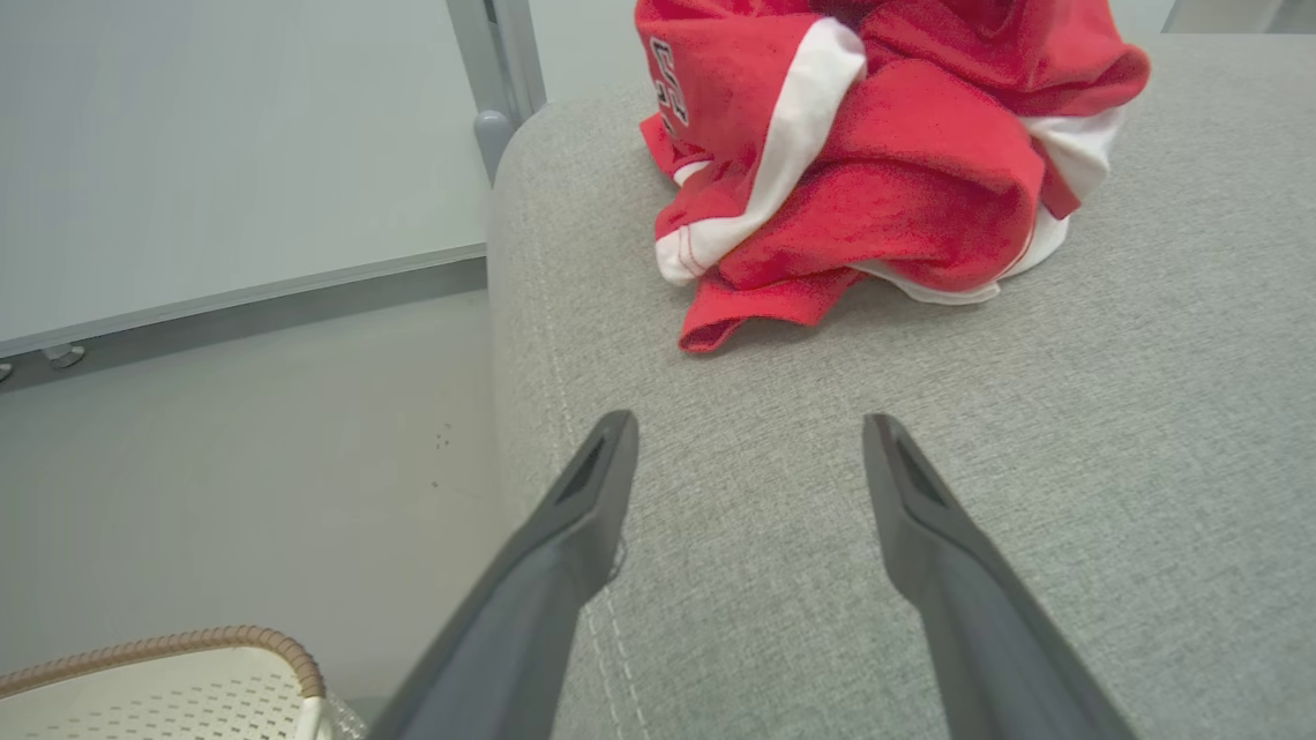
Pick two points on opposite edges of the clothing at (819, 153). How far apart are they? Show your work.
Actual size ≈ 18.8 cm
Edge pixels: (655, 163), (1114, 137)
Size in the image = √((1114 - 655)² + (163 - 137)²) = 460 px
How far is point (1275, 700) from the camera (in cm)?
13.1
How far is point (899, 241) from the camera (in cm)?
17.7
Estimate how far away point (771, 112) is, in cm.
16.9
